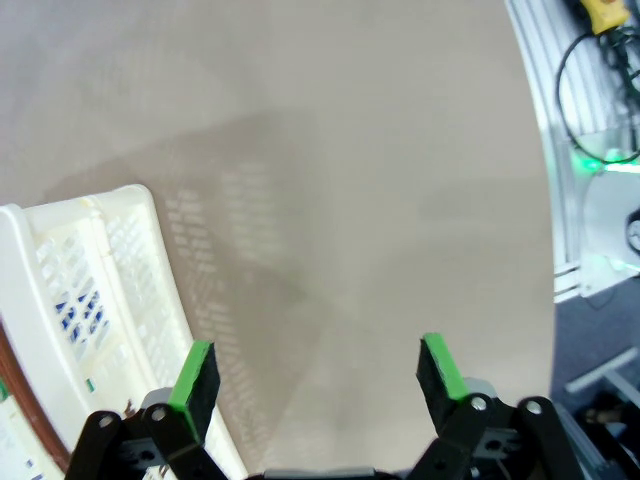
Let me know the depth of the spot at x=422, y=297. Roughly 31.9 centimeters.
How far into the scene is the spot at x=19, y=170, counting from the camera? Roughly 30.1 centimeters.
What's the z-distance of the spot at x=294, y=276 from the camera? Roughly 31.8 centimeters.
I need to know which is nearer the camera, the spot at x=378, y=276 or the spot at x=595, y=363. The spot at x=378, y=276.
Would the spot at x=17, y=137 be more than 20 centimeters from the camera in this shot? Yes.
